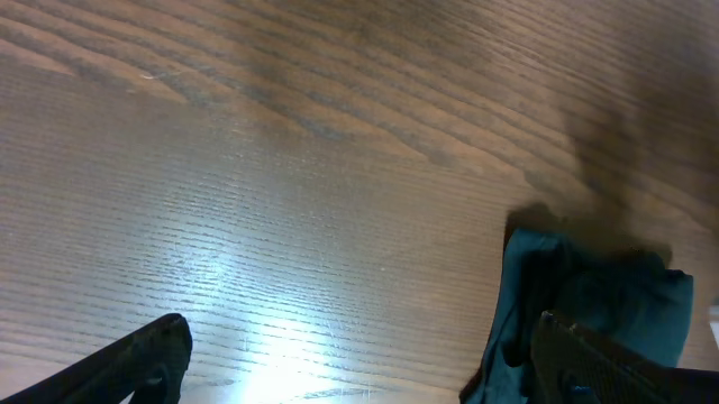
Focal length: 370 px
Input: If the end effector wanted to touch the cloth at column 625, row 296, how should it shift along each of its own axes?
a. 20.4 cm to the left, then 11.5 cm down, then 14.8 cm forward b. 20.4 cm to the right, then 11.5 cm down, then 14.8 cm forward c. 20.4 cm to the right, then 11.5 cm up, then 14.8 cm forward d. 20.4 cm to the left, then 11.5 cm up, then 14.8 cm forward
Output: b
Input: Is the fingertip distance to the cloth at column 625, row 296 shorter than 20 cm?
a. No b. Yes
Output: a
